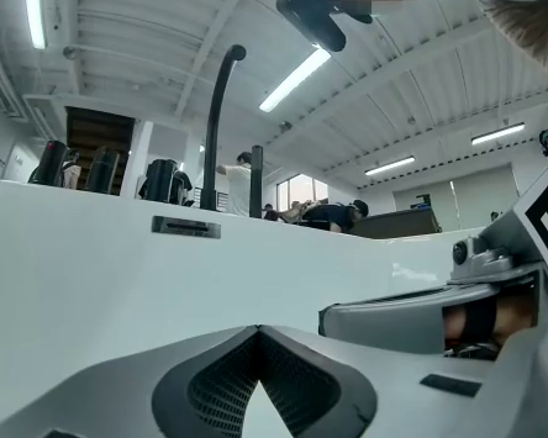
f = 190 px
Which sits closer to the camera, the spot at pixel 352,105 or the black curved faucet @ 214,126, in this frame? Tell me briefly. That's the black curved faucet @ 214,126.
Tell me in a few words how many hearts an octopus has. Three hearts
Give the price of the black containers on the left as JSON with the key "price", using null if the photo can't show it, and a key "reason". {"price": null, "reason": "The price can't be told from the photo."}
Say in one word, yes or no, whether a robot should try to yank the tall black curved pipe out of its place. No
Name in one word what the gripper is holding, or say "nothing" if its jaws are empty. Nothing
